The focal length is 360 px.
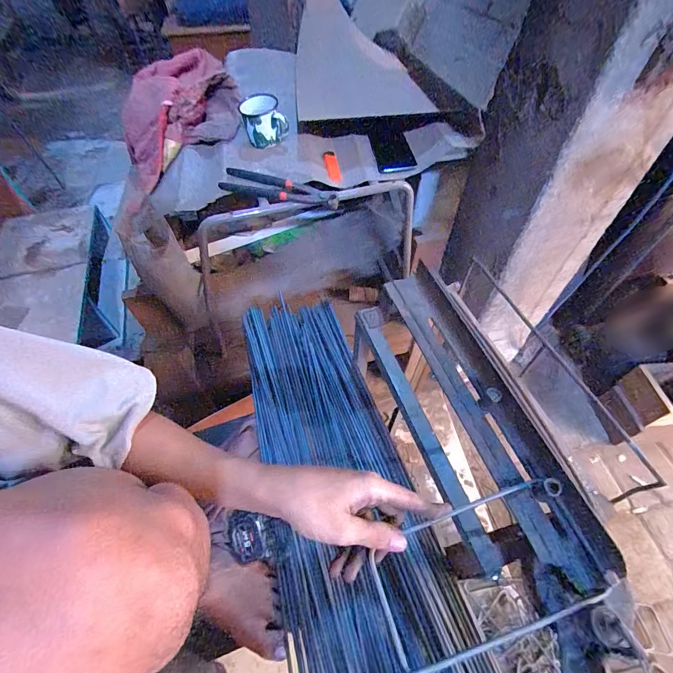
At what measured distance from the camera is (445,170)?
3.454ft

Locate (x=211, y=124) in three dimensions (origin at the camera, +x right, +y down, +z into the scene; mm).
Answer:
(-270, -460, 769)

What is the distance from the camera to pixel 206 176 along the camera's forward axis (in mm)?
731

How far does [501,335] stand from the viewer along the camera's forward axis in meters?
1.058

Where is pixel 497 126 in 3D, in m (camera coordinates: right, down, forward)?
(0.334, -0.434, 0.735)

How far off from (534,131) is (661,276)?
2.976 feet

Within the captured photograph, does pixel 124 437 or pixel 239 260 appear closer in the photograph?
pixel 124 437

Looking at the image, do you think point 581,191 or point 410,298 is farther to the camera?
point 581,191

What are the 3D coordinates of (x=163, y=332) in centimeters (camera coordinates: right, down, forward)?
(-42.7, -0.9, 87.7)

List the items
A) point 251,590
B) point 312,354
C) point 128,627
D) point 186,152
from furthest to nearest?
point 186,152
point 312,354
point 251,590
point 128,627

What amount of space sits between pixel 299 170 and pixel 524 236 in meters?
0.491

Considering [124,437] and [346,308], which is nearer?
[124,437]

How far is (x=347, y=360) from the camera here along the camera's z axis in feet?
2.171

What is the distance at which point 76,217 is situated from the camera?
1.392 m

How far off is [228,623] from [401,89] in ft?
5.119

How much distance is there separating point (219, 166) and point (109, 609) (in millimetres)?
751

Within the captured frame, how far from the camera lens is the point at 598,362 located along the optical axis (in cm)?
119.5

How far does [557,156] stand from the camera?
620 mm

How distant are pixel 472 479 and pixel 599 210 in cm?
80.8

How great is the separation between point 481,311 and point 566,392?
576 mm

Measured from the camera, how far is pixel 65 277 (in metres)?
1.328

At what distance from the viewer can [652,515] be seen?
1.041 m

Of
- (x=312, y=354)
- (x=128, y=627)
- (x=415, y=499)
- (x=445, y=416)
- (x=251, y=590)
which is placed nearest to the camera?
(x=128, y=627)
